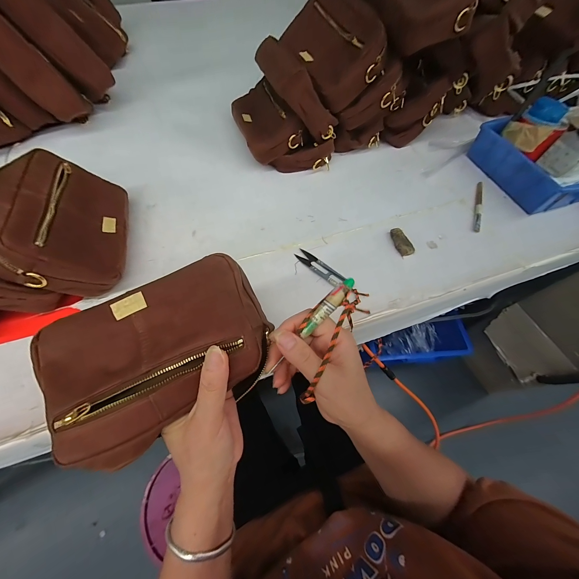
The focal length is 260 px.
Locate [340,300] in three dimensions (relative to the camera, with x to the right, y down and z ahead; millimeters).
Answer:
(45, 9, 228)

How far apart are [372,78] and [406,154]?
17.3cm

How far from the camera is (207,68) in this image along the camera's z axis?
0.708 metres

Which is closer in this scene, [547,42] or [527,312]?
[547,42]

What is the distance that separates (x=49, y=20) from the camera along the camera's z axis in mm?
476

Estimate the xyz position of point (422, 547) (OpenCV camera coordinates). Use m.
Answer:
(0.111, 0.215, 0.214)

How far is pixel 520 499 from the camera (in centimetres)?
25.9

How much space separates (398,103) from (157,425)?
61.1 cm

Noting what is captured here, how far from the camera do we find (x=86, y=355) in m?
0.210

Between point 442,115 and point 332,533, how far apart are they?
85.7cm

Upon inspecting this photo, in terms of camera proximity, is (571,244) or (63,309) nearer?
(63,309)

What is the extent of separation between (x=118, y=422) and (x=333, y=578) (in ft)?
0.821

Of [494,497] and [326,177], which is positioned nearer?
[494,497]

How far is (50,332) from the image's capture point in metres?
0.222

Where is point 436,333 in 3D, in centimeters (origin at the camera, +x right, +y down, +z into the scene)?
(60.3, 18.0, 105.9)

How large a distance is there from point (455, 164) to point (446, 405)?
101.1 cm

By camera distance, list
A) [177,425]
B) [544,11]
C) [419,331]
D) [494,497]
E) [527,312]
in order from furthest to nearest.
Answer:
[419,331]
[527,312]
[544,11]
[494,497]
[177,425]

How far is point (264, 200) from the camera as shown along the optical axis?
0.457m

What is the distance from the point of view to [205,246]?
41.5cm

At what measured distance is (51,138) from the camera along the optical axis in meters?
0.541

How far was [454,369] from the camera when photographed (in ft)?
3.866

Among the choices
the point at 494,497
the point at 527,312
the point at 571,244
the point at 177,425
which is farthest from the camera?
the point at 527,312

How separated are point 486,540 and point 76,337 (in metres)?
0.442
